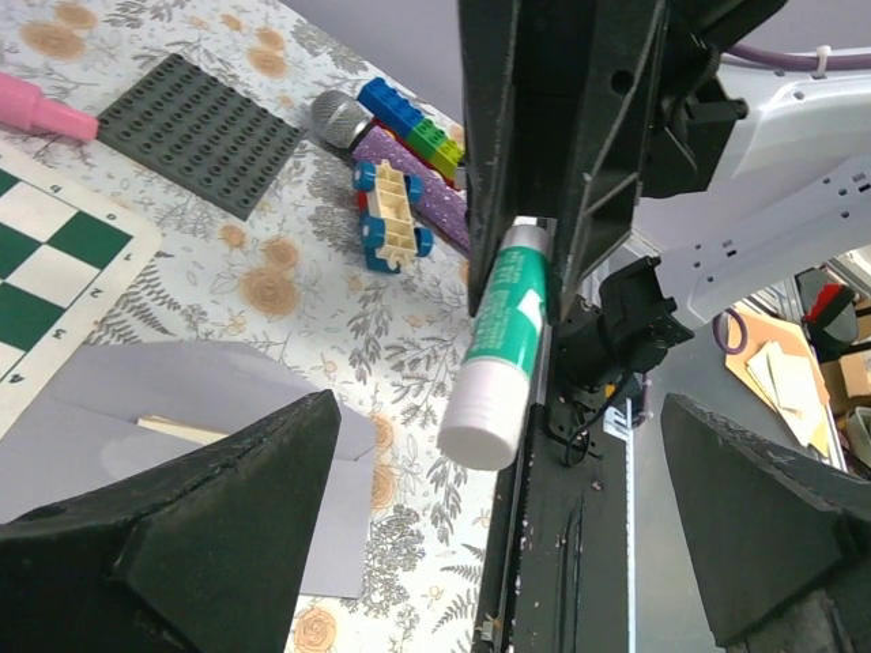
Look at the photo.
[request] How far is the fingertip position from the light grey envelope at (74, 448)? Give it in millimeters.
[reply] 317 millimeters
[request] State the lateral offset of the green glue stick at (482, 427) with respect to the gripper tips. Give it in millimeters.
[reply] 3 millimeters left
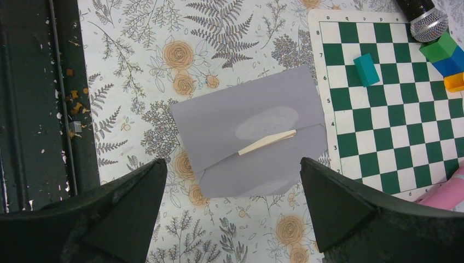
[request] How far is the fingertip position from the light grey envelope at (270, 106)? Give it in millimeters.
[reply] 210 millimeters
